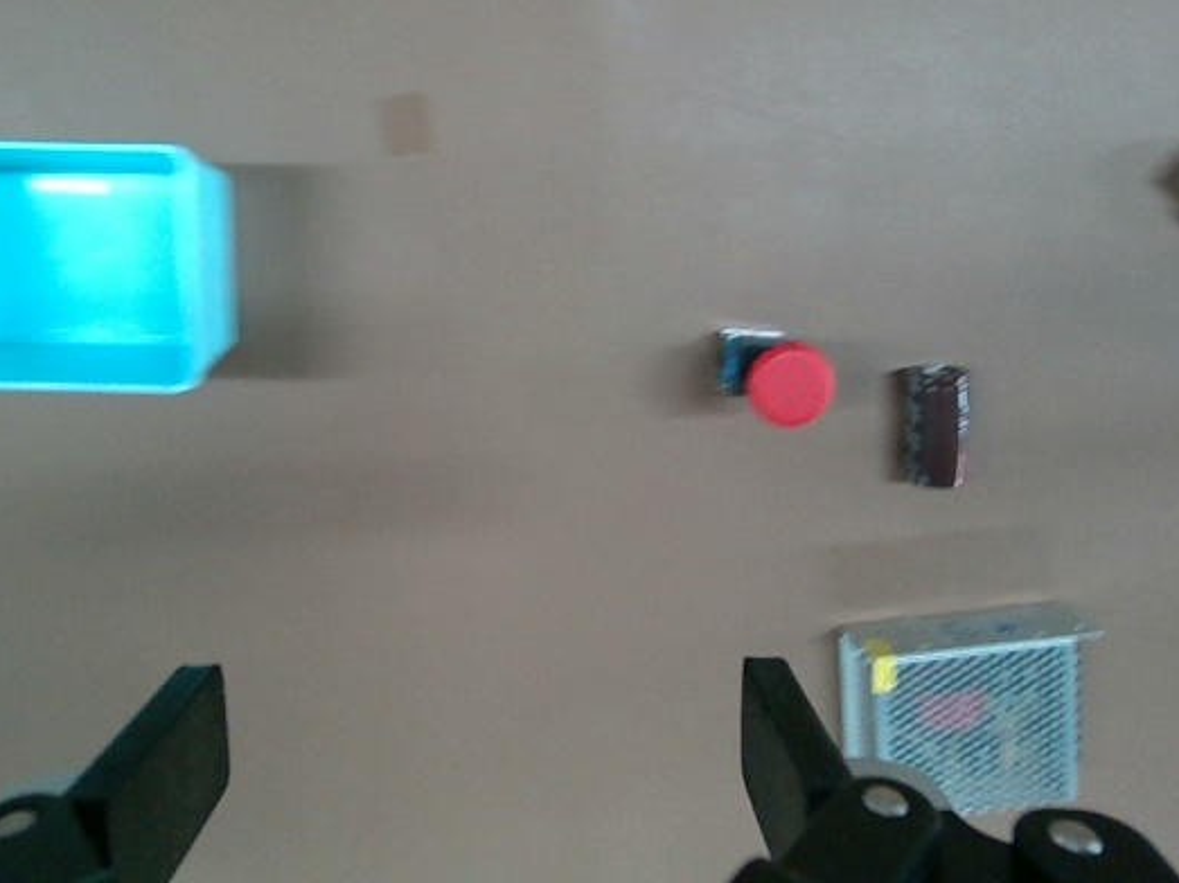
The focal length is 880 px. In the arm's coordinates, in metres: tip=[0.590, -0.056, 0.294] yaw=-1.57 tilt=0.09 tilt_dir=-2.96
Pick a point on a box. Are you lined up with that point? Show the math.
Box: pixel (7, 264)
Spot straight below the gripper: (515, 370)
Offset right in the image ≈ -0.258 m
Offset up in the image ≈ 0.061 m
Image right, in the arm's axes = (cos(yaw), sin(yaw)) = (cos(-1.57), sin(-1.57)) = (0.001, -1.000)
Image up, in the arm's axes = (-sin(yaw), cos(yaw)) = (1.000, 0.001)
Move = offset right × image right + offset up × image up = -0.258 × (0.001, -1.000) + 0.061 × (1.000, 0.001) = (0.061, 0.258) m
Goal = tip + move = (0.590, -0.056) + (0.061, 0.258) = (0.651, 0.202) m
Distance to move = √(0.061² + 0.258²) = 0.265 m
Lined up (within 0.02 m)? 0.265 ≥ 0.02, so no
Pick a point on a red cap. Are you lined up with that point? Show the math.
Red cap: pixel (790, 381)
Spot straight below the gripper: (515, 370)
Offset right in the image ≈ 0.123 m
Offset up in the image ≈ 0.008 m
Image right, in the arm's axes = (cos(yaw), sin(yaw)) = (cos(-1.57), sin(-1.57)) = (0.001, -1.000)
Image up, in the arm's axes = (-sin(yaw), cos(yaw)) = (1.000, 0.001)
Move = offset right × image right + offset up × image up = 0.123 × (0.001, -1.000) + 0.008 × (1.000, 0.001) = (0.008, -0.123) m
Goal = tip + move = (0.590, -0.056) + (0.008, -0.123) = (0.598, -0.179) m
Distance to move = √(0.008² + (-0.123)²) = 0.123 m
Lined up (within 0.02 m)? 0.123 ≥ 0.02, so no
